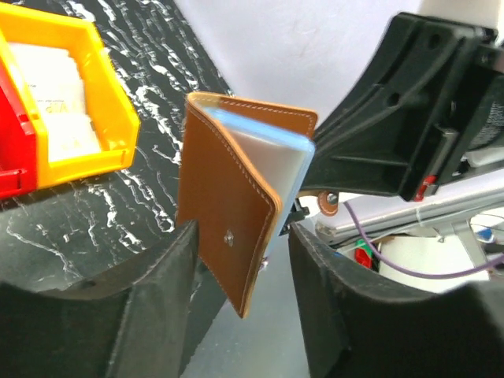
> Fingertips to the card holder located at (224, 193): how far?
0.019 m
